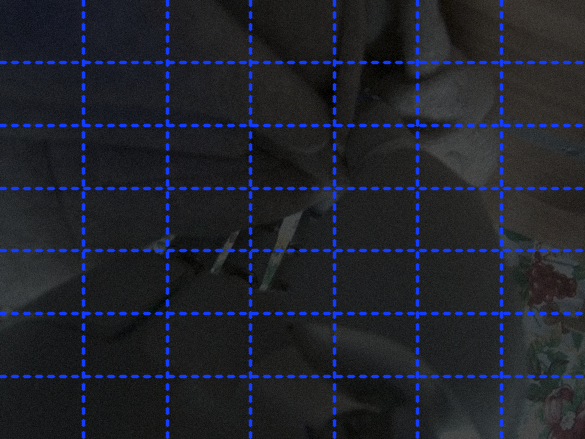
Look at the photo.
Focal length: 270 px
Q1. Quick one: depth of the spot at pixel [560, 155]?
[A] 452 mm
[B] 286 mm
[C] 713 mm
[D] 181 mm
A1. [D] 181 mm

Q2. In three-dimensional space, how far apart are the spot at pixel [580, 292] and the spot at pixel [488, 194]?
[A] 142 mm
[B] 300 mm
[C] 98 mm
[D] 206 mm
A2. [B] 300 mm

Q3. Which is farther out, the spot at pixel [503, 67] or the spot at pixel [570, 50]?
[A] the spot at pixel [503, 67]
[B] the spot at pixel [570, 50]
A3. [A] the spot at pixel [503, 67]

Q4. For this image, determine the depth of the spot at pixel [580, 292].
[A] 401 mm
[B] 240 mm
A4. [A] 401 mm

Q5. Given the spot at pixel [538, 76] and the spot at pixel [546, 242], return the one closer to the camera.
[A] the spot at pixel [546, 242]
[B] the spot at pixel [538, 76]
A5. [B] the spot at pixel [538, 76]

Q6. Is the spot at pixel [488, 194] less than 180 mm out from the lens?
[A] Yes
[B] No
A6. [B] No

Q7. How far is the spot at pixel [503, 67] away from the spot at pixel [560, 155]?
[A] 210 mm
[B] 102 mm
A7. [B] 102 mm

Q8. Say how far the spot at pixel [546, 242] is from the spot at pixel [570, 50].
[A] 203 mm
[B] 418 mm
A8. [B] 418 mm

